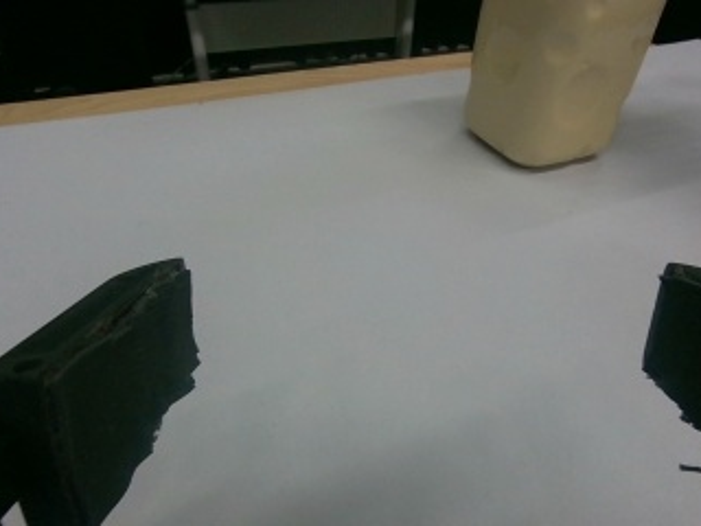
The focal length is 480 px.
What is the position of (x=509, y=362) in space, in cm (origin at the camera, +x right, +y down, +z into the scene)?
(6.4, 4.0, 18.7)

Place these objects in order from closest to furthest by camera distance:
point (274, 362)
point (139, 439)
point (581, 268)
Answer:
1. point (139, 439)
2. point (274, 362)
3. point (581, 268)

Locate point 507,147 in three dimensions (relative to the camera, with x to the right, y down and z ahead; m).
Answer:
(0.101, -0.074, 0.300)

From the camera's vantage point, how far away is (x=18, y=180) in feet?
0.91

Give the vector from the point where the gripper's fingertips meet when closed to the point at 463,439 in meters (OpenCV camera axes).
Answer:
(0.023, 0.054, 0.050)

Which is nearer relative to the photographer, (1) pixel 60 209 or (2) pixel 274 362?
(2) pixel 274 362

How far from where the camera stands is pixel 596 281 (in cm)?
22.4

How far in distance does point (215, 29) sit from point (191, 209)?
4.983ft

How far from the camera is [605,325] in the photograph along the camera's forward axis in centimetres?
20.3

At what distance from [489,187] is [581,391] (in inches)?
5.68

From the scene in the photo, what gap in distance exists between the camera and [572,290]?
0.719 ft

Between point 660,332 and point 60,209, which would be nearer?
point 660,332

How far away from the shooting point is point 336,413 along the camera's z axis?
0.17 metres

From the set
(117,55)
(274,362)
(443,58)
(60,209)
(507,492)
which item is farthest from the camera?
(117,55)

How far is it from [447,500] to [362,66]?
44.8 centimetres

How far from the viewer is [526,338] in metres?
0.20

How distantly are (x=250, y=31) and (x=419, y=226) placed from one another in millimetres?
1591

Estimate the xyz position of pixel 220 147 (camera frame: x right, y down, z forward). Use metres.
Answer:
(-0.084, -0.075, 0.312)

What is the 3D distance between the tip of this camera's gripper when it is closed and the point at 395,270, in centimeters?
11.5

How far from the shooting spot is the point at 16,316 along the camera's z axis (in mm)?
199

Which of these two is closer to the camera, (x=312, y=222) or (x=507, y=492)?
(x=507, y=492)

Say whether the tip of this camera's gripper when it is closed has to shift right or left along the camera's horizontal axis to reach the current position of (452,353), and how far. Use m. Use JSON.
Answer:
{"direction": "right", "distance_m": 0.025}

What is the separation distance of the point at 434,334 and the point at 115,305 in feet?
0.48

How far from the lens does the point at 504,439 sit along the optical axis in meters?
0.16

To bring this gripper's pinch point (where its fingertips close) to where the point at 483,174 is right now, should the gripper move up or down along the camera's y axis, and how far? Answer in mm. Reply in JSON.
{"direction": "up", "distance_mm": 63}

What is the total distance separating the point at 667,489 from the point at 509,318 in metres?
0.08

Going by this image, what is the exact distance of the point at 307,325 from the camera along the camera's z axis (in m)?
0.20
